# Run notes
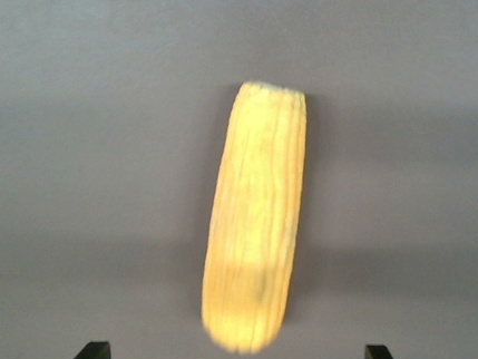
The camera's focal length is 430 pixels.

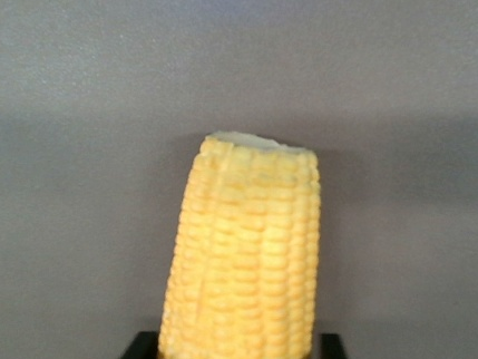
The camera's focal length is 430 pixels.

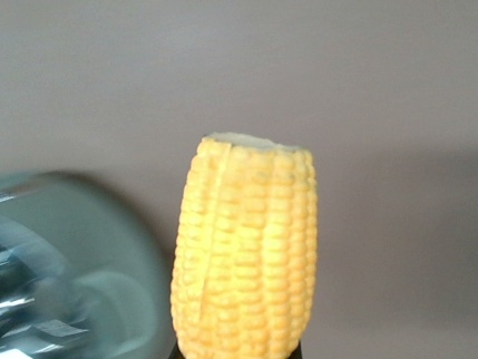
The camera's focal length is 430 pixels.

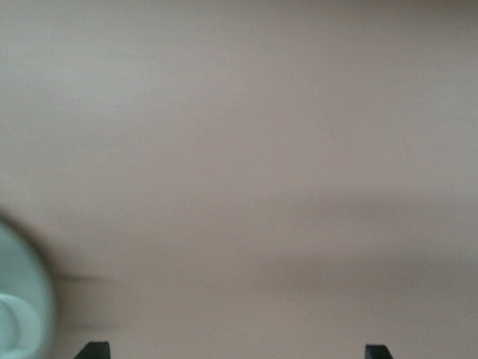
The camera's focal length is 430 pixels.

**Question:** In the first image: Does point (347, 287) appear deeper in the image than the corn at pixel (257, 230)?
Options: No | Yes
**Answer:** Yes

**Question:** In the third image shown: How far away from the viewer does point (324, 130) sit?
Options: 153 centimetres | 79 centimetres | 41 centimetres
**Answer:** 41 centimetres

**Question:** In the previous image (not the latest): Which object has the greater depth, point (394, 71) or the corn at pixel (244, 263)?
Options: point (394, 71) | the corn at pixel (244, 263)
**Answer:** point (394, 71)

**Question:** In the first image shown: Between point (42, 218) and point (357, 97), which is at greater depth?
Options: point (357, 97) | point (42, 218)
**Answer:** point (42, 218)

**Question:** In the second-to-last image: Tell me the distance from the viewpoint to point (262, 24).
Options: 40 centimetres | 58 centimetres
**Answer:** 40 centimetres

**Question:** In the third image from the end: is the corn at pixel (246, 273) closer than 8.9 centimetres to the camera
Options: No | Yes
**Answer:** No

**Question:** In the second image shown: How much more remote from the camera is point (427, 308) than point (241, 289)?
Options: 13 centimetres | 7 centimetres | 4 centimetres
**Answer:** 4 centimetres

